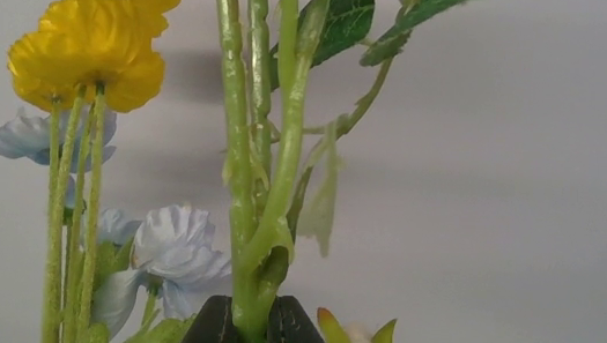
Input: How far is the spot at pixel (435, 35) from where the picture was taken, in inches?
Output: About 13.5 in.
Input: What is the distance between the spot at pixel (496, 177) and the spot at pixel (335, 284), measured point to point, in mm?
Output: ~133 mm
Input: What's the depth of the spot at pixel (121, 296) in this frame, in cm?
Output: Maybe 19.7 cm.
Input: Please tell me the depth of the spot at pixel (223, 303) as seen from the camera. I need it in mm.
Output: Its depth is about 88 mm.
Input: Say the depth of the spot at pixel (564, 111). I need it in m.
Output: It's 0.341 m away.
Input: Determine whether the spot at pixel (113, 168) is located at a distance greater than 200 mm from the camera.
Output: yes
